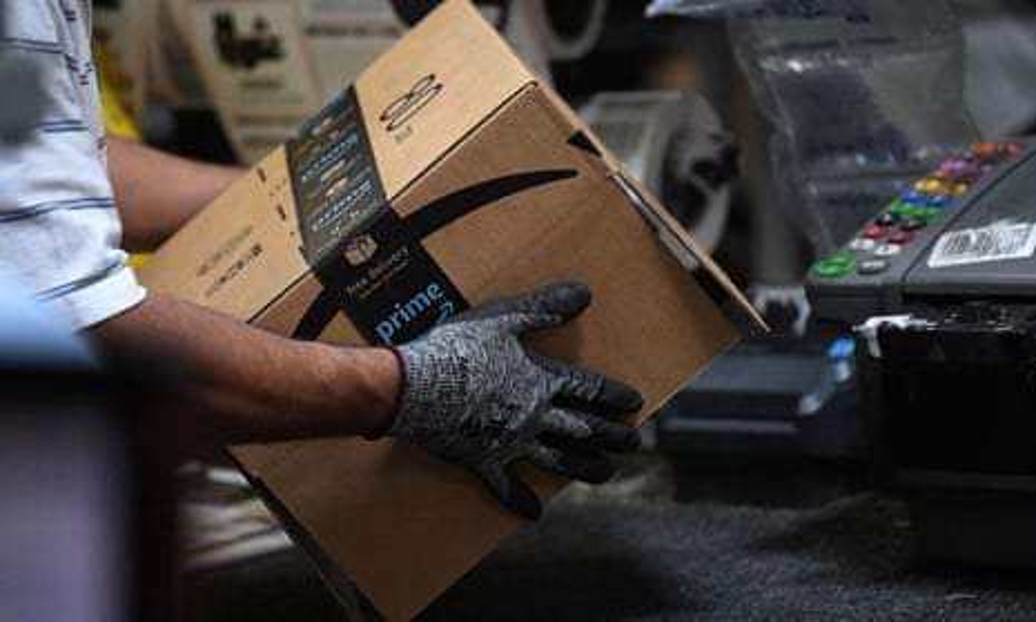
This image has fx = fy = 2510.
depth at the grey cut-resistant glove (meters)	1.84
